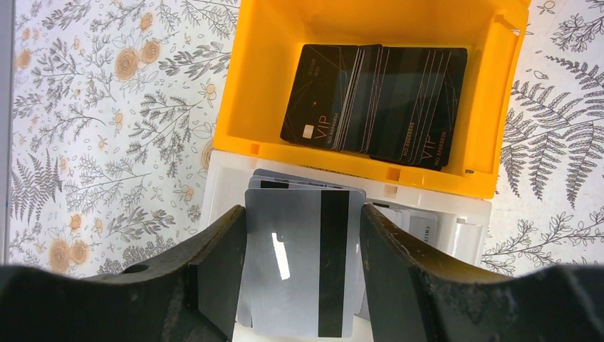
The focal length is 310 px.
Q1. Which direction, right or left, gets the black vip card at x=325, y=64 over to the floral-patterned table cover at x=122, y=60?
A: left B: right
A1. A: left

Q2. Can you tell me whether moving the gripper 7.5 inches forward would bring its fingertips beyond the floral-patterned table cover at x=122, y=60?
A: Yes B: No
A2. B: No

Q3. Would the fingertips overshoot the level of the black vip card at x=325, y=64 were the gripper moved 10 inches forward along its axis?
A: Yes B: No
A3. A: Yes

